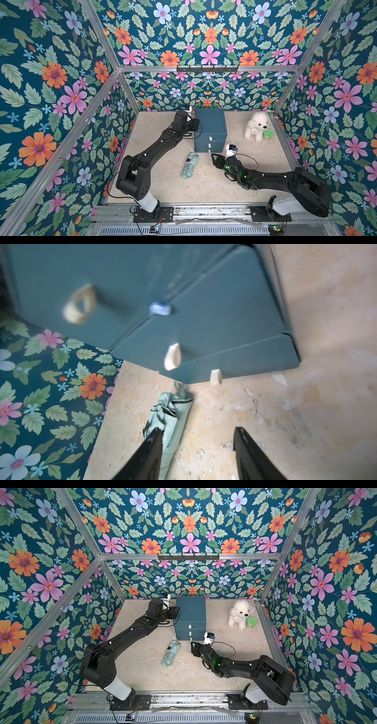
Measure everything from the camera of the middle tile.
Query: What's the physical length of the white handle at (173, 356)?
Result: Approximately 2.4 centimeters.
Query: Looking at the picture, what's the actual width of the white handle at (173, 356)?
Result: Approximately 1.5 centimeters.
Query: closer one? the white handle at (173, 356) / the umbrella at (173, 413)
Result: The white handle.
